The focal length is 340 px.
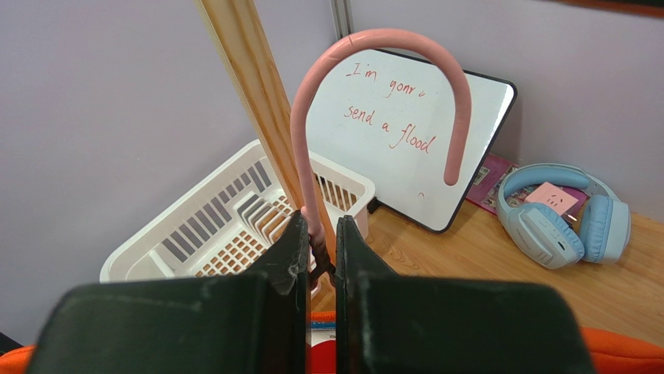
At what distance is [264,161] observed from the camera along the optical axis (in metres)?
0.745

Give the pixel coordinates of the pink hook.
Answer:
[396, 39]

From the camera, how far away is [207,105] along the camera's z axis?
2.125 feet

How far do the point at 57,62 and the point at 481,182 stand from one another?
75.0cm

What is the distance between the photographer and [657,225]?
57.0cm

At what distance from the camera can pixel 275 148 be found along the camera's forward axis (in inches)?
8.85

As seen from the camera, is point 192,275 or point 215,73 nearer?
point 215,73

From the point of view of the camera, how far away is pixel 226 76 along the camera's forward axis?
65.0cm

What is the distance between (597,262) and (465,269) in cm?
19.3

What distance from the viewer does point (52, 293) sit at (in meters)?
0.586

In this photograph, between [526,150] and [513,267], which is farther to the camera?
[526,150]

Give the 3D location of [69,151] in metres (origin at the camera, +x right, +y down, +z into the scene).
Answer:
(-0.400, -0.053, 0.514)

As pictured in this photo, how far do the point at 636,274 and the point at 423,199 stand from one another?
0.347m

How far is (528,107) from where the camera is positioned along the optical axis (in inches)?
23.84

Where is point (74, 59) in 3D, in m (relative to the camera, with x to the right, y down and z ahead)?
(-0.359, -0.178, 0.468)

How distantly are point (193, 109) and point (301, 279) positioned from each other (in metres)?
0.624

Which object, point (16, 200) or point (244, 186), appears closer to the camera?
point (16, 200)

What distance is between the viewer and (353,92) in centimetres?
75.4
